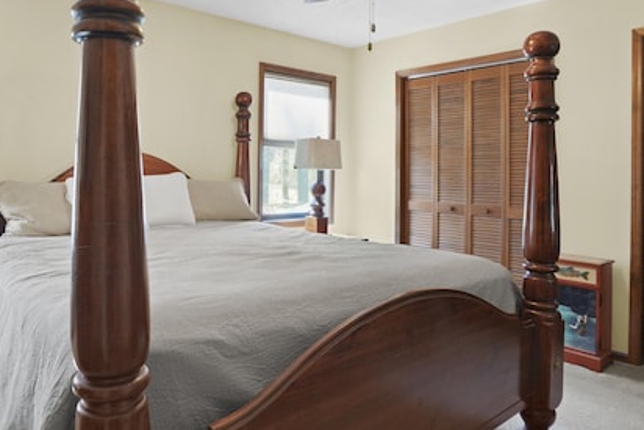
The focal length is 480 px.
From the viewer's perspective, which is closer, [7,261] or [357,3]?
[7,261]

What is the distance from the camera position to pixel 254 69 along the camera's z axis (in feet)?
13.6

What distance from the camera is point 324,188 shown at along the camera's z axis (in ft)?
13.9

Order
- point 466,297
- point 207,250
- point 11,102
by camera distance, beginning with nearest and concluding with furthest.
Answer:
point 466,297
point 207,250
point 11,102

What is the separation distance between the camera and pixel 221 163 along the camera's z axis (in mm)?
3976

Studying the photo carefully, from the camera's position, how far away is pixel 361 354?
1.39 metres

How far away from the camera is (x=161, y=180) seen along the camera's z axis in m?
3.18

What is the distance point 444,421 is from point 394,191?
3.09 m

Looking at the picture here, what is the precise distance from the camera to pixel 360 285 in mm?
1603

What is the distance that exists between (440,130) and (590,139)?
1181mm

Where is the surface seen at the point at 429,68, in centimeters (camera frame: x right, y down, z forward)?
(95, -133, 435)

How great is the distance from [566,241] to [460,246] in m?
0.84

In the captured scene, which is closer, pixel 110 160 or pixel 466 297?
pixel 110 160

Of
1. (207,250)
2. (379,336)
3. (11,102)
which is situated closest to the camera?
(379,336)

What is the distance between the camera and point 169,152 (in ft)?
12.0

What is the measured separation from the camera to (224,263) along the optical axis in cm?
186

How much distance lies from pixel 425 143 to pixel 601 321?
1.96 m

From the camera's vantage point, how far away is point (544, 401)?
2212 millimetres

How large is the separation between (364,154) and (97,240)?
4.33 meters

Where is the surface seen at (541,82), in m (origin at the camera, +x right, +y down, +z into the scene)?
(0.90, -0.56, 2.07)

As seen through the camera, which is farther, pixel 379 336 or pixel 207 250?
pixel 207 250

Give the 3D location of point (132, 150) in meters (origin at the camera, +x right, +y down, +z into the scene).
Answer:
(-0.32, -0.11, 0.76)

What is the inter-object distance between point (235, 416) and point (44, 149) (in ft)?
8.69
